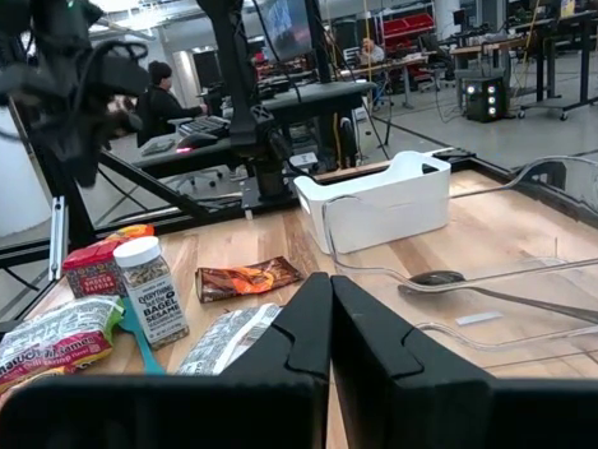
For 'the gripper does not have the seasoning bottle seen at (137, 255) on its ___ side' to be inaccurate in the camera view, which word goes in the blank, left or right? left
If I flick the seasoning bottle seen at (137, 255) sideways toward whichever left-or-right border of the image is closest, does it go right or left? left
